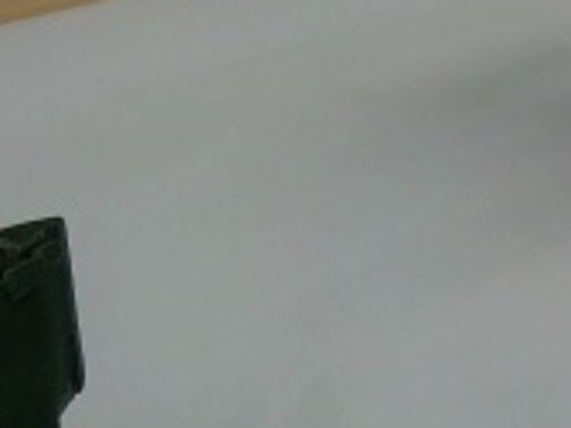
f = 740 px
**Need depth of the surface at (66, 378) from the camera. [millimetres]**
The surface at (66, 378) is at a depth of 89 mm.

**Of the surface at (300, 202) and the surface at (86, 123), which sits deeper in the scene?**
From the camera's viewpoint, the farther of the surface at (300, 202) and the surface at (86, 123) is the surface at (86, 123).

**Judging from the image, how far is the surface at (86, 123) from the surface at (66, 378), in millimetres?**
The vector from the surface at (86, 123) to the surface at (66, 378) has a length of 241 mm.

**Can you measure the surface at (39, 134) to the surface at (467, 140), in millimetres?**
Straight-line distance, the surface at (39, 134) to the surface at (467, 140): 172 mm.

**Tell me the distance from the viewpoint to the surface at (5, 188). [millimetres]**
Seen from the camera, the surface at (5, 188) lies at a depth of 283 mm.

